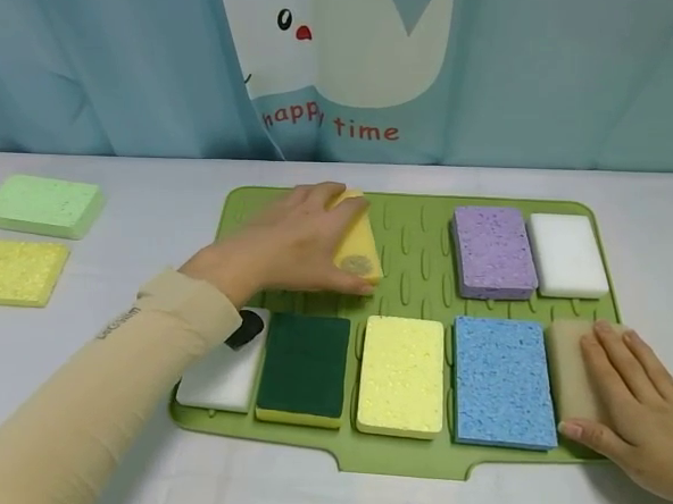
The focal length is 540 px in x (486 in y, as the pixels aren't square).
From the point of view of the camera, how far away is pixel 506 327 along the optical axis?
1.576 feet

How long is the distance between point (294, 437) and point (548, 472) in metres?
0.204

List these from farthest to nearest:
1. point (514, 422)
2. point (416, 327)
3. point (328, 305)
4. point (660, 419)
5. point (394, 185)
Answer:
point (394, 185) → point (328, 305) → point (416, 327) → point (514, 422) → point (660, 419)

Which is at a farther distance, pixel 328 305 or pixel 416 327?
pixel 328 305

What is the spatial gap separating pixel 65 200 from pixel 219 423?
1.056 ft

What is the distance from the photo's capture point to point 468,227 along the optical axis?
54.1 centimetres

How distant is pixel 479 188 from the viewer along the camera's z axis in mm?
613

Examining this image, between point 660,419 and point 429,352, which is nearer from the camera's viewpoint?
point 660,419

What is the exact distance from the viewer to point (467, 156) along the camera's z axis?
0.638 meters

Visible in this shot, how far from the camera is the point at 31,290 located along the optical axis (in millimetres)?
519

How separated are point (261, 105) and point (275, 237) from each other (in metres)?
0.246

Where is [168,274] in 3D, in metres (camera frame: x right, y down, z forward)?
(-0.114, 0.017, 0.364)

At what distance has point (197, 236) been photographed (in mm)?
609

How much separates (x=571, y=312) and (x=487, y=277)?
0.090m

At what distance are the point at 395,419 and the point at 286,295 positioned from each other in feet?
0.569

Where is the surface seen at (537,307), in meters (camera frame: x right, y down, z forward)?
(0.191, 0.059, 0.513)

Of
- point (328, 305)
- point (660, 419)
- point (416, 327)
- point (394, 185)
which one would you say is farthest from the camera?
point (394, 185)

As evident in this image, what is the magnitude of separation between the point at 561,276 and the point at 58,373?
425mm

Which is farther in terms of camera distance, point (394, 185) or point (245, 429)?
point (394, 185)

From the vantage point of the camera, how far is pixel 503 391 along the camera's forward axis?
0.442m

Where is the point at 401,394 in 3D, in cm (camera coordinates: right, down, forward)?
(5.2, 12.8, 43.2)

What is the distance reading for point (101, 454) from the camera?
0.961 feet

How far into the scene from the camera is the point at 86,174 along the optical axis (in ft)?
2.032
